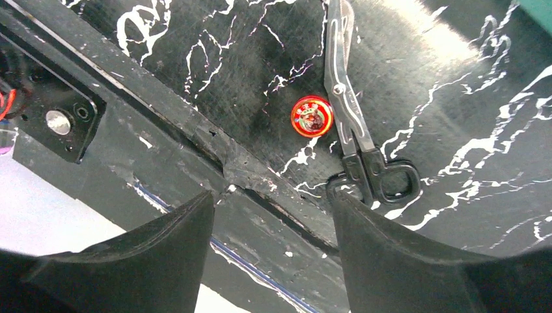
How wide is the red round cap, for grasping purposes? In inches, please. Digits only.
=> 1.0
